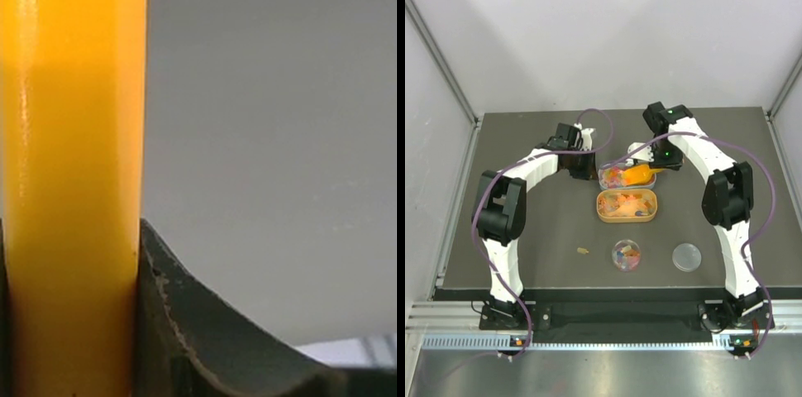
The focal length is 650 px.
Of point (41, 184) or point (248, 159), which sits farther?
point (248, 159)

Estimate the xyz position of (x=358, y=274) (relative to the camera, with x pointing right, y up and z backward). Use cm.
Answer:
(10.4, -4.9, -45.3)

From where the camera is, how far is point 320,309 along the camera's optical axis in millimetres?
497

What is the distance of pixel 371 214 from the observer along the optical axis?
37.7 cm

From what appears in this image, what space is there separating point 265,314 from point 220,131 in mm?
239

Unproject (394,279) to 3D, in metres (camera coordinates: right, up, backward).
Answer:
(0.133, -0.055, -0.477)

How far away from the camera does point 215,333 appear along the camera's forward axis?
0.283 feet

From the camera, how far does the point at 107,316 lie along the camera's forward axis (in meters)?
0.107

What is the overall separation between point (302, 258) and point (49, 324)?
0.316 meters

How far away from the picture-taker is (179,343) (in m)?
0.082

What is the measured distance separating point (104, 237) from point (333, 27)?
0.539 ft

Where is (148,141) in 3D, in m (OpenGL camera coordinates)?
(-0.021, 0.024, -0.270)

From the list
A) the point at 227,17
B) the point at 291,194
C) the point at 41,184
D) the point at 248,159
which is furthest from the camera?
the point at 291,194

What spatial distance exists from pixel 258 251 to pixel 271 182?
0.253ft

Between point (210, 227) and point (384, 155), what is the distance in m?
0.093

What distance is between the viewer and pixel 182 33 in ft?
0.723

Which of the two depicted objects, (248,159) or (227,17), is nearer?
(227,17)

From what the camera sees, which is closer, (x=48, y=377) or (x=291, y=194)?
(x=48, y=377)

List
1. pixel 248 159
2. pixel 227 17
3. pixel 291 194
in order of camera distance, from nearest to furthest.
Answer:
1. pixel 227 17
2. pixel 248 159
3. pixel 291 194

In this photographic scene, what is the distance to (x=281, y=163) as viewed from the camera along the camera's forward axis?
309mm

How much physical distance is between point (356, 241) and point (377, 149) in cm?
10.1

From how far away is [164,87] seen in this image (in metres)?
0.242

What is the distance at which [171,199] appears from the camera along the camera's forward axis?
12.37 inches
